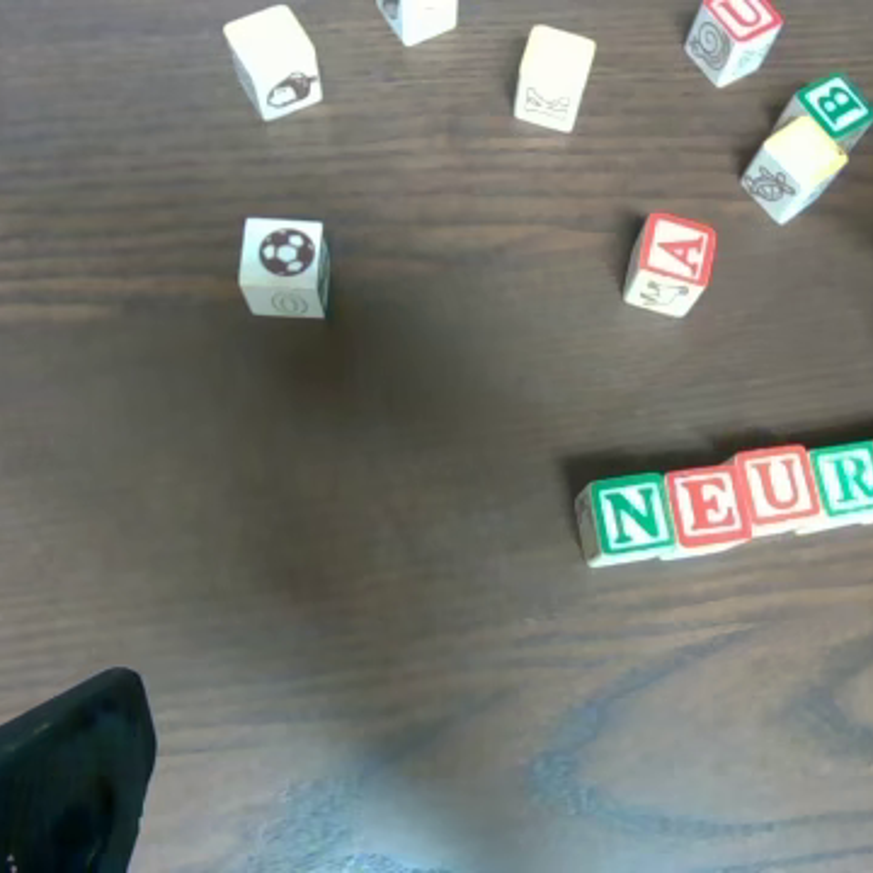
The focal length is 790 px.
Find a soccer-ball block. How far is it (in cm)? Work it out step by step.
Pixel: (284, 263)
Edge pixels: (284, 221), (284, 316)
Apparent size = 316 - 221 = 95 px
True size ~ 3.8 cm
Distance = focal length * true size / apparent size = 790 * 3.8 / 95 = 31.6 cm
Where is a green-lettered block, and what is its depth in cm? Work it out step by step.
Pixel: (624, 508)
Edge pixels: (581, 528), (667, 512)
Apparent size = sqrt((667 - 581)**2 + (528 - 512)**2) = 87 px
True size ~ 3.3 cm
Distance = focal length * true size / apparent size = 790 * 3.3 / 87 = 30.0 cm
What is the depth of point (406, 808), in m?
0.285
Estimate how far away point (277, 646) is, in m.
0.296
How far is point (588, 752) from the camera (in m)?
0.298
